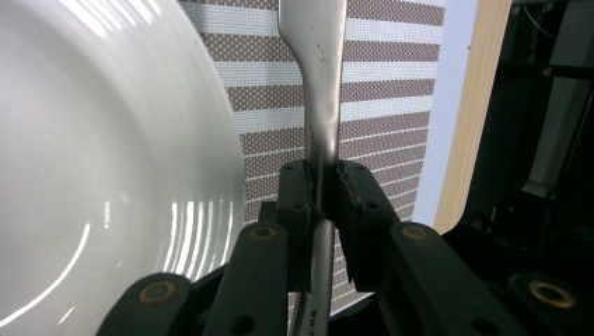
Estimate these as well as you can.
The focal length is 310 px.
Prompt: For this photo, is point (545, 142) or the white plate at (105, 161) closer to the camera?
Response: That would be the white plate at (105, 161).

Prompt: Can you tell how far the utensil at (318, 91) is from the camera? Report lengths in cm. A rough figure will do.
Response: Depth: 9cm.

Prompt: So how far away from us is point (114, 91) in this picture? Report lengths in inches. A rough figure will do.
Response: Estimated at 4in.

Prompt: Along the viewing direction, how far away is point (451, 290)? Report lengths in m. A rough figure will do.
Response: 0.05m, roughly.

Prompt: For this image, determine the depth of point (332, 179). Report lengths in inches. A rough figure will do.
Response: 4in.

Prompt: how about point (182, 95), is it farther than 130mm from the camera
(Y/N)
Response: N

